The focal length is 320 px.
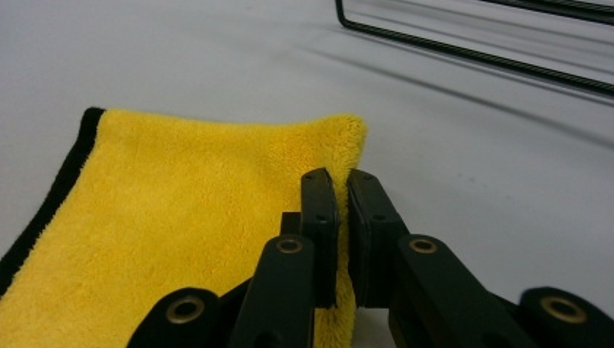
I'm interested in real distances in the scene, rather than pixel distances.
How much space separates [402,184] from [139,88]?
0.557 feet

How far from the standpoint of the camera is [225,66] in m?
0.19

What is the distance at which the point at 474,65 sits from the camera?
16.1 centimetres

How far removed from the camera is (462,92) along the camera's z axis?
0.15 m

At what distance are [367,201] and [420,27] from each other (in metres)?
0.14

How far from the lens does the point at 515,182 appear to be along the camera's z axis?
12.9 centimetres

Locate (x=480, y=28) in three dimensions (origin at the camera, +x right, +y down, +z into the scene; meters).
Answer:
(0.094, -0.079, 0.172)

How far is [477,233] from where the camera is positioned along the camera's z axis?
0.12 m

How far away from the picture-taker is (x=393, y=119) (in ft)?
0.50

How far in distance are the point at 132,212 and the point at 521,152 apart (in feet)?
0.56

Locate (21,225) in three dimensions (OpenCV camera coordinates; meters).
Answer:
(-0.148, 0.027, 0.163)

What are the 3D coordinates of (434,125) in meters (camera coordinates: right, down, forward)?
(0.060, -0.023, 0.148)

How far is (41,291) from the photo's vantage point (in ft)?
0.40

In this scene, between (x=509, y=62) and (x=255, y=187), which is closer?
(x=255, y=187)

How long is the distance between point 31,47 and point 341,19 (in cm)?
24.2

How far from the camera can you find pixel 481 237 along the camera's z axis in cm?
12.1

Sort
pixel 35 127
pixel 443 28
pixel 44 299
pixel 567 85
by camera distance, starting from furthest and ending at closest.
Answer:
1. pixel 35 127
2. pixel 443 28
3. pixel 567 85
4. pixel 44 299

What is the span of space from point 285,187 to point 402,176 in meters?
0.05

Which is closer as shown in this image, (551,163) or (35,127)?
(551,163)

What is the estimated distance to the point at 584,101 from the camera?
0.14 m

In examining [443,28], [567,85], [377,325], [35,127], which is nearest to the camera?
[377,325]

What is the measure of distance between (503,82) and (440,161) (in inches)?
2.17
